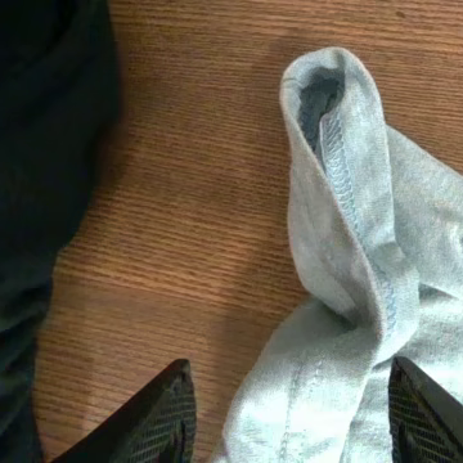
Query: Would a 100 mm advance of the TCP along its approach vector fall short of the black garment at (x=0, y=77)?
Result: Nope
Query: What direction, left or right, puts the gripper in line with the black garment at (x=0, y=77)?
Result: Left
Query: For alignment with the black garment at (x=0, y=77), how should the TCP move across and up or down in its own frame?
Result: 104 mm left and 57 mm up
